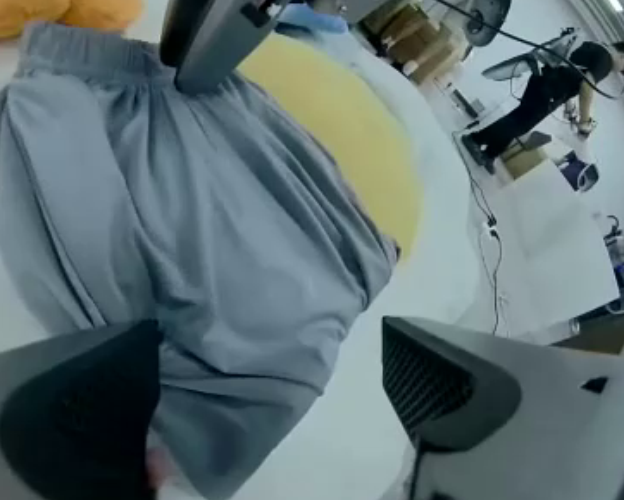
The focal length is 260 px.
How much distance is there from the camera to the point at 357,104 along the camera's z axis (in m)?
0.310

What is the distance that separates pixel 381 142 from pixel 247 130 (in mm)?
215

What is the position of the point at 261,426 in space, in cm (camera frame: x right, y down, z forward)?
(-2.2, 8.4, 11.4)

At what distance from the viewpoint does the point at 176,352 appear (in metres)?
0.102

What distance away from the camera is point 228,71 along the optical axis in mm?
140

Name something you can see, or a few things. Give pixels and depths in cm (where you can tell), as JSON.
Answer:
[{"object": "shorts", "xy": [199, 216], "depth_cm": 12.6}, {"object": "hem", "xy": [224, 452]}]

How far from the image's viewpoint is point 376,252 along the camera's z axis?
188 millimetres

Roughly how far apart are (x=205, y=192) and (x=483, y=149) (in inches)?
107.03

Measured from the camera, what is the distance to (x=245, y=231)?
142mm

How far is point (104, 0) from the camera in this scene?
0.120m

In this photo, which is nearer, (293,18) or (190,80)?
(190,80)

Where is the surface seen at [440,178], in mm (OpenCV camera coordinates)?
(223, -115, 417)

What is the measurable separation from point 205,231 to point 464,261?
39.6cm

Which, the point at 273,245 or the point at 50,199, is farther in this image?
the point at 273,245

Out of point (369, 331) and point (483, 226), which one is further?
point (483, 226)

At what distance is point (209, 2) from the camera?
9.6 cm

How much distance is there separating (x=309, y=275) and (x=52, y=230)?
0.133m

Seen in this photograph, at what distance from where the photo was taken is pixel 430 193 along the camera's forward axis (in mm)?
378
